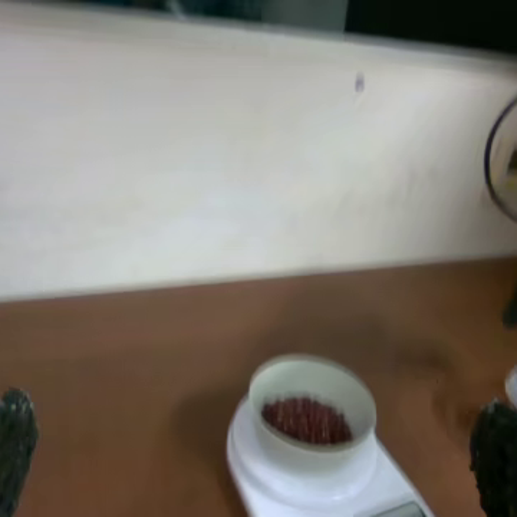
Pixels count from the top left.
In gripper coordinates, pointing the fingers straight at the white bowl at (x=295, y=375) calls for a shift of 3.4 centimetres to the right and 25.0 centimetres down.
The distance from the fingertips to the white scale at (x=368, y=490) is 38.1 centimetres.
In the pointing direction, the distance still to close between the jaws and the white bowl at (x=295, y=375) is 31.2 centimetres.
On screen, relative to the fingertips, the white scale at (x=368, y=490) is lower.
